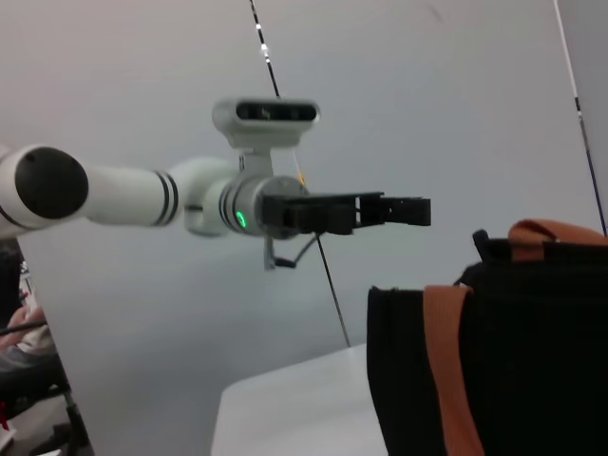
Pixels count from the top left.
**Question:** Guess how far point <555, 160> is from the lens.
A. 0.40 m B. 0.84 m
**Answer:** B.

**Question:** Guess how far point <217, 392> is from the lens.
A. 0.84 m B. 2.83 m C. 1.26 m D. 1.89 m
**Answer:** A.

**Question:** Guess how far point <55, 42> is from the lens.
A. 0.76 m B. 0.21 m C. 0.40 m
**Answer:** A.

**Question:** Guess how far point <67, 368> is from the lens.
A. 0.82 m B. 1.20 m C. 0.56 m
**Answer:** A.

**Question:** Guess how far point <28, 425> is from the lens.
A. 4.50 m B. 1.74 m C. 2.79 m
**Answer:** C.

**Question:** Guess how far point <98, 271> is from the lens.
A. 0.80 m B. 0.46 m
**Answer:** A.

